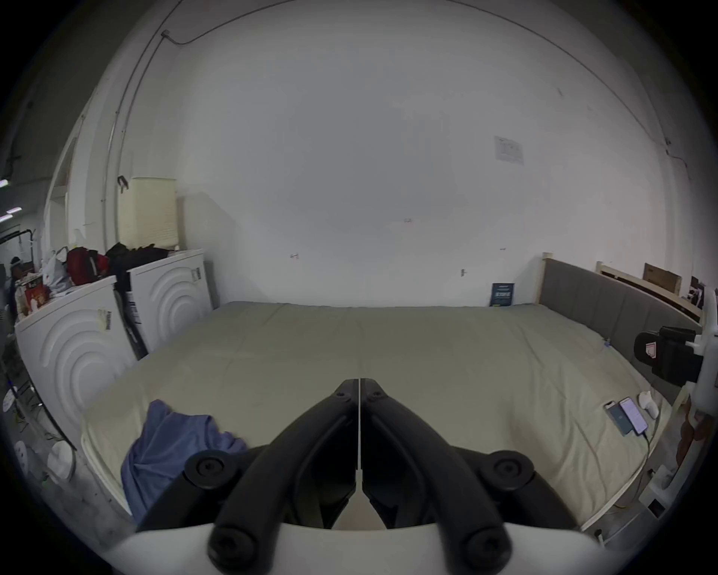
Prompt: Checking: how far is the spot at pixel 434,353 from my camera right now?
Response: Close to 27.5 in.

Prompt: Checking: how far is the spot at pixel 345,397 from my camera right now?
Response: Close to 3.5 in.

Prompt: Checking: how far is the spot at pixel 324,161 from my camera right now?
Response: Close to 40.3 in.

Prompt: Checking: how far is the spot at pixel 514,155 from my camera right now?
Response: Close to 36.3 in.

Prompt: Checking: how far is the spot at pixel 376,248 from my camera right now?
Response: Close to 45.3 in.

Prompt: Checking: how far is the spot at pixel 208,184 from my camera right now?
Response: Close to 42.2 in.

